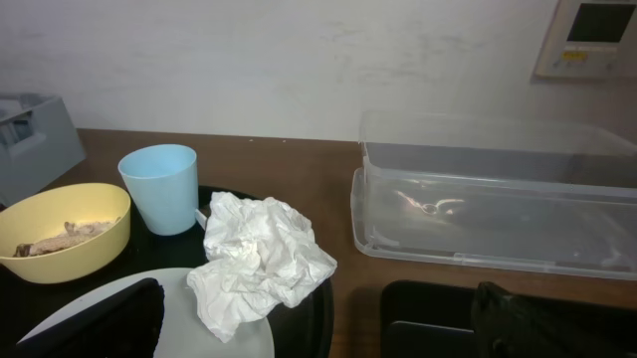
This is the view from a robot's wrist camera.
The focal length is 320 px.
Prompt: Is it false that the light-blue cup sits right of the photo's centre?
Response: yes

Prompt: To slide the yellow bowl at (83, 203) toward the centre of the photo, which side of it should I push, left or right?
Response: left

Prompt: From the middle of the image, which direction, left or right, should a sideways sweep go so that it reaches the border having never met the light-blue cup?
Response: right

